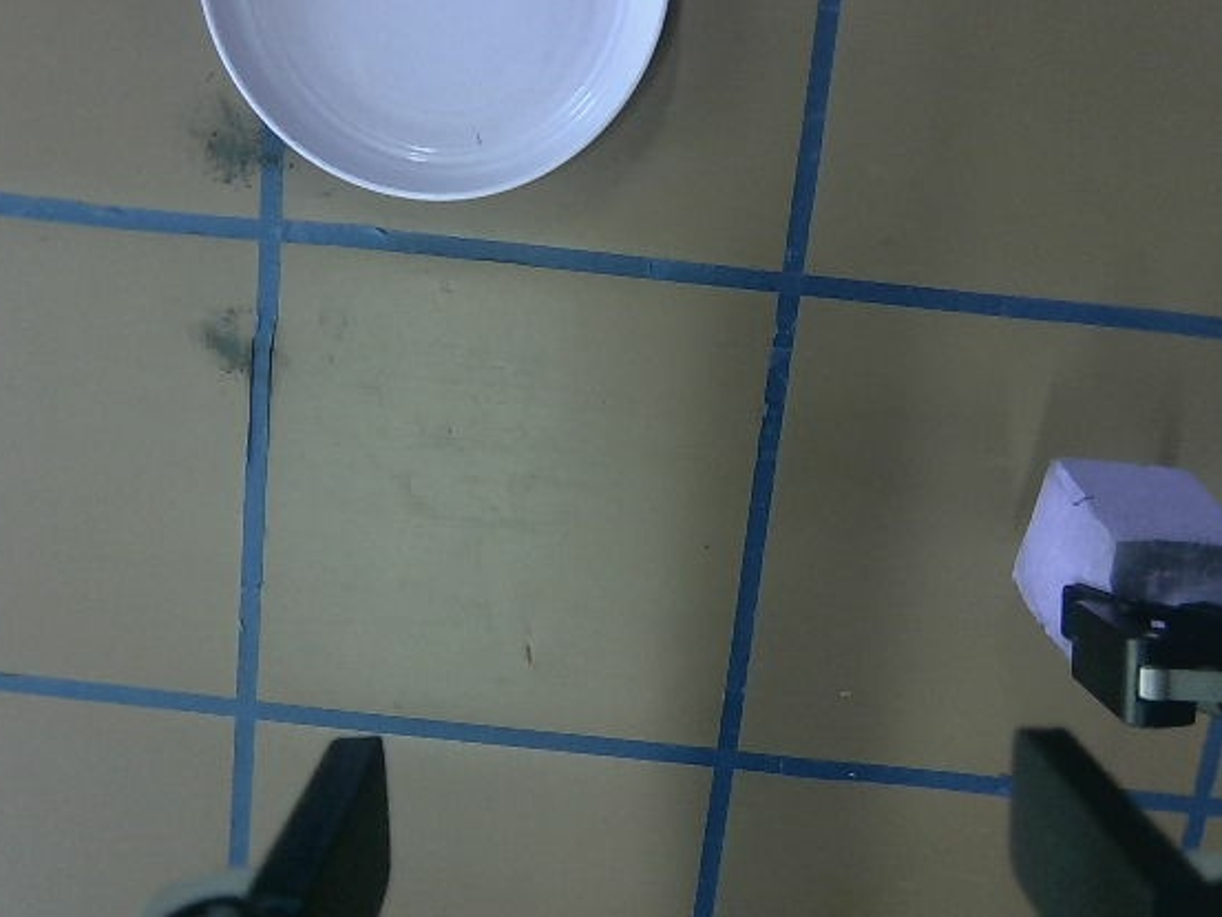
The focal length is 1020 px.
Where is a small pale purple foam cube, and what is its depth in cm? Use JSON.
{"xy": [1139, 531], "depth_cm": 39.3}
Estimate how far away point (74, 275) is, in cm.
47.5
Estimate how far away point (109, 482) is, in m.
0.492
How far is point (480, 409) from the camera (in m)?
0.483
